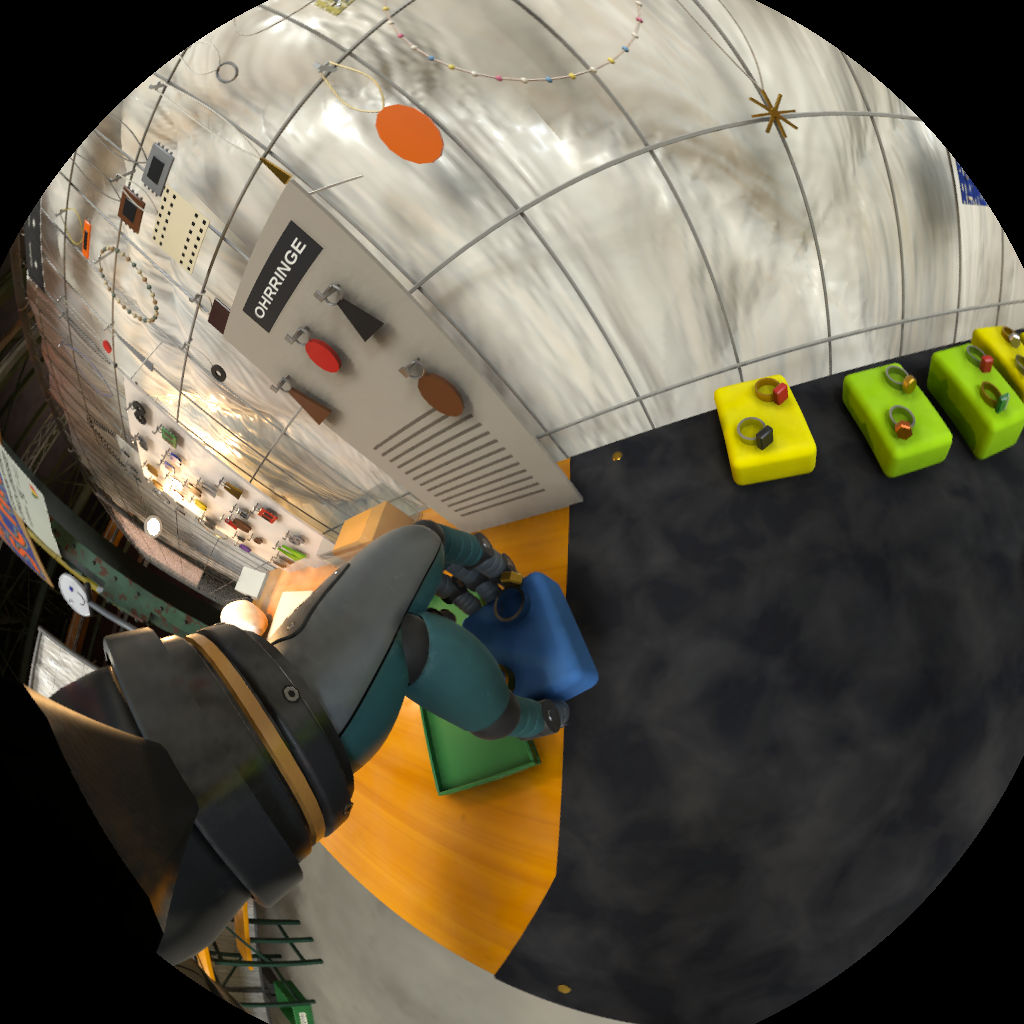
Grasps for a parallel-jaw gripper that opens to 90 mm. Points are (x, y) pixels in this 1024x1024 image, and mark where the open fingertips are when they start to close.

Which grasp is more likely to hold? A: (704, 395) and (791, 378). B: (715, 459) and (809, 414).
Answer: B

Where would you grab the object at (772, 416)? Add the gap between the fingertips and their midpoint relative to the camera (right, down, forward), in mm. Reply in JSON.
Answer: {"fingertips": [[711, 442], [812, 420]], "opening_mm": 87, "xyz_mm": [188, -60, 202]}

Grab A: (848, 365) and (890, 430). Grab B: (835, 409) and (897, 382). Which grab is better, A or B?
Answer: B

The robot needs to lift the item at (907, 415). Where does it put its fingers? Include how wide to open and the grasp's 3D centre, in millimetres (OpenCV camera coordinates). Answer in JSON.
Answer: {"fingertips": [[865, 453], [954, 449]], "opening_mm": 85, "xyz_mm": [269, -41, 110]}

